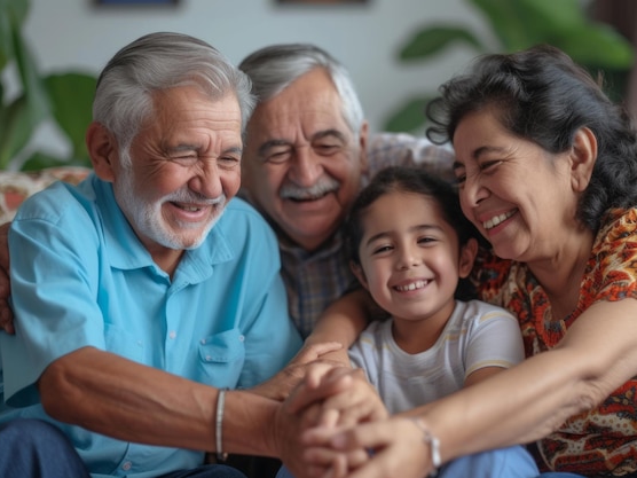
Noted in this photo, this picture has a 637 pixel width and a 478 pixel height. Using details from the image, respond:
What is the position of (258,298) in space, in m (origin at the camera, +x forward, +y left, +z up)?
(2.01, 0.15, -0.15)

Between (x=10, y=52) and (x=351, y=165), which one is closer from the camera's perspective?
(x=351, y=165)

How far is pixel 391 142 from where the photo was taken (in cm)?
243

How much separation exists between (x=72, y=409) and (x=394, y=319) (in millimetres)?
834

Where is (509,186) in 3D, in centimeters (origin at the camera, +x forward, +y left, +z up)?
(175, -41, 11)

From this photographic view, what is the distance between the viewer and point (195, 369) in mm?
1896

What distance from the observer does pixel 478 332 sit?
1.85m

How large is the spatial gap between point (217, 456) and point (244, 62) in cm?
106

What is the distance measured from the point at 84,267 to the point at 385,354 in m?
0.73

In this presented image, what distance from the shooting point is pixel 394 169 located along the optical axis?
2.11 m

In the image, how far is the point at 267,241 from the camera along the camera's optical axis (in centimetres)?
210

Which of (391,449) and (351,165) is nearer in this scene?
(391,449)

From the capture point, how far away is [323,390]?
4.90 feet

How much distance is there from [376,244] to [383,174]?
8.9 inches

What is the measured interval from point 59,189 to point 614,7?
370cm

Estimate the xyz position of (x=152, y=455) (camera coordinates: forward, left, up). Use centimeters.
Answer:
(180, 36, -47)

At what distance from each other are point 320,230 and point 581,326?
0.85 meters

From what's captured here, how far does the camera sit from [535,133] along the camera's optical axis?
1.76 meters

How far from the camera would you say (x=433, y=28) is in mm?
4642

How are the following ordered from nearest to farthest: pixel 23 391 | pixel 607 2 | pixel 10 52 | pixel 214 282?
1. pixel 23 391
2. pixel 214 282
3. pixel 10 52
4. pixel 607 2

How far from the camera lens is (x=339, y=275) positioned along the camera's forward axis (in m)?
2.29

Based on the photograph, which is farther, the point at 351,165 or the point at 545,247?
the point at 351,165

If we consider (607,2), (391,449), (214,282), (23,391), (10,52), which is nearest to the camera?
(391,449)
